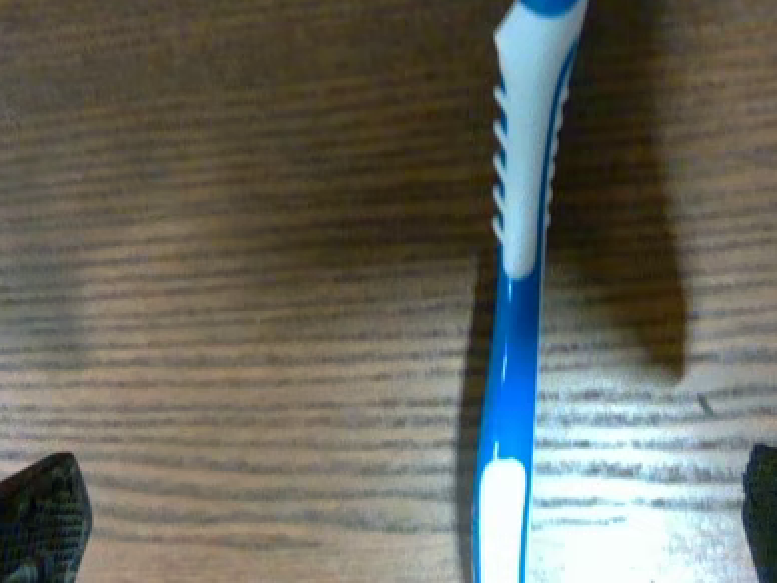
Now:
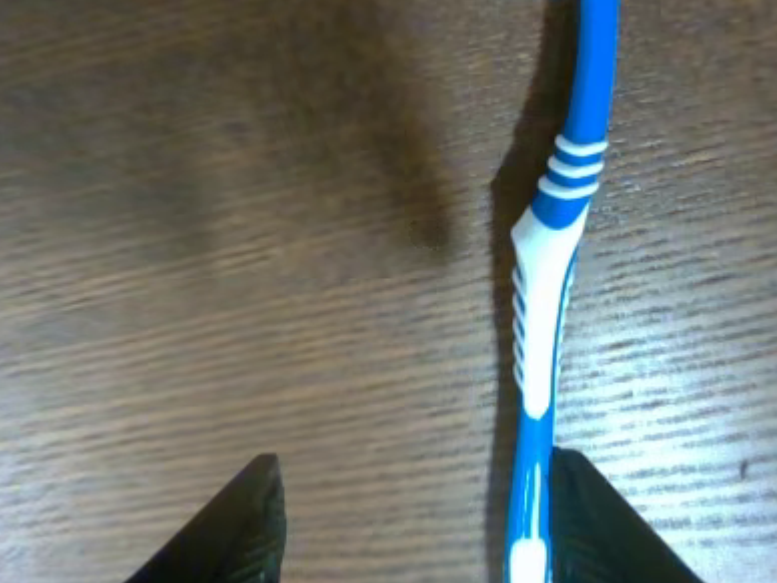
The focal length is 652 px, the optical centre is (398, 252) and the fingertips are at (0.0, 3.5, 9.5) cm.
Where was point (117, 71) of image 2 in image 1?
out of view
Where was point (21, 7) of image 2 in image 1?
out of view
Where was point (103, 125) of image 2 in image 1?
out of view
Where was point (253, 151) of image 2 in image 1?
out of view
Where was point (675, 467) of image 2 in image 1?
[630, 391]
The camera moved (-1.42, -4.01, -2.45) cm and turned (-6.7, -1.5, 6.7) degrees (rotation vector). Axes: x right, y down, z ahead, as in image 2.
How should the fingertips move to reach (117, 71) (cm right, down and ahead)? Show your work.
Match in image 1: out of view, so can't triangulate
Estimated depth ≈ 10.9 cm
Right of the camera = (x − centre x) × depth / focal length = (117 − 398) × 10.9 / 652 = -4.7 cm
Down from the camera = (y − centre y) × depth / focal length = (71 − 252) × 10.9 / 652 = -3.0 cm
From the fingertips = (right, down, depth) − fingertips = (-4.7, -3.0, 10.9) − (0.0, 3.5, 9.5) = (-4.7, -6.5, 1.4) cm
Between the fingers? no
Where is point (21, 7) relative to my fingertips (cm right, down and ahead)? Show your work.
Match in image 1: out of view, so can't triangulate
Estimated depth ≈ 10.5 cm
Right of the camera = (x − centre x) × depth / focal length = (21 − 398) × 10.5 / 652 = -6.1 cm
Down from the camera = (y − centre y) × depth / focal length = (7 − 252) × 10.5 / 652 = -3.9 cm
From the fingertips = (right, down, depth) − fingertips = (-6.1, -3.9, 10.5) − (0.0, 3.5, 9.5) = (-6.1, -7.4, 1.0) cm
Between the fingers? no
